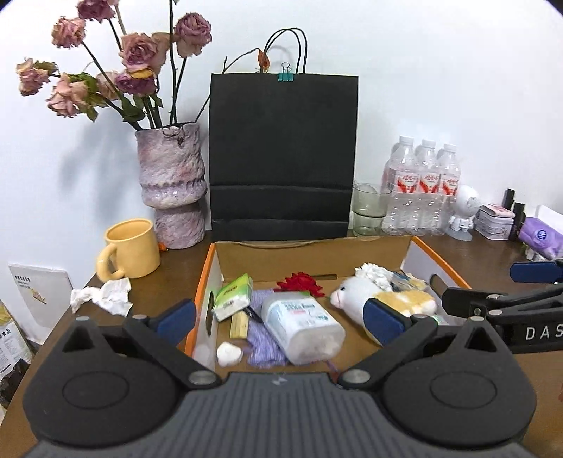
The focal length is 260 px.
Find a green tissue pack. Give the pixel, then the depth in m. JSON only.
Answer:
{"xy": [234, 297], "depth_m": 0.308}

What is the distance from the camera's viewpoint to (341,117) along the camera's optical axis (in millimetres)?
400

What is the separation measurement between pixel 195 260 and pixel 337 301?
270 millimetres

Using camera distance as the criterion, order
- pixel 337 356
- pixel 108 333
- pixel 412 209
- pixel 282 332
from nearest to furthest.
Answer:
pixel 108 333 < pixel 282 332 < pixel 337 356 < pixel 412 209

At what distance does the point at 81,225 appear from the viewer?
590 mm

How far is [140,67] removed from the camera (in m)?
0.269

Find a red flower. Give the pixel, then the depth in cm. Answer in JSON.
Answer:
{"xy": [301, 283], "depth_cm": 33.0}

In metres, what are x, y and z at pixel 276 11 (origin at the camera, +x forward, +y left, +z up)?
(0.397, 0.008, 0.465)

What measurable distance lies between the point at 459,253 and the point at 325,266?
34.9 cm

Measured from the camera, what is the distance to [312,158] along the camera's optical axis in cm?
43.5

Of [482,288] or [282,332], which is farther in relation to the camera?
[482,288]

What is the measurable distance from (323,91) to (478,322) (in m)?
0.415

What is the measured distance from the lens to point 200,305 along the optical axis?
0.259 meters

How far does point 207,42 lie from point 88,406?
0.429 m

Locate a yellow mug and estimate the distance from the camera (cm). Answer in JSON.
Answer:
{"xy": [130, 248], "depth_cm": 38.5}

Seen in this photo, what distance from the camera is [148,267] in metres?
0.419

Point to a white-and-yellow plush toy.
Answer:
(382, 296)

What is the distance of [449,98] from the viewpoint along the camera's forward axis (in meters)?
0.477

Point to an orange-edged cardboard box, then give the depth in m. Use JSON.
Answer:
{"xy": [208, 267], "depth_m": 0.318}

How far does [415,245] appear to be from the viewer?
0.401 meters

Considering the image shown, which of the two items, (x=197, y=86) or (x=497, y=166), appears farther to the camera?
(x=497, y=166)

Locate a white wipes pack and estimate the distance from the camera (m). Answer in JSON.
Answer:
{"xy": [301, 325], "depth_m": 0.248}

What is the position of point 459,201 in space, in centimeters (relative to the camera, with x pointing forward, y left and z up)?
(53.9, -44.5, 8.6)
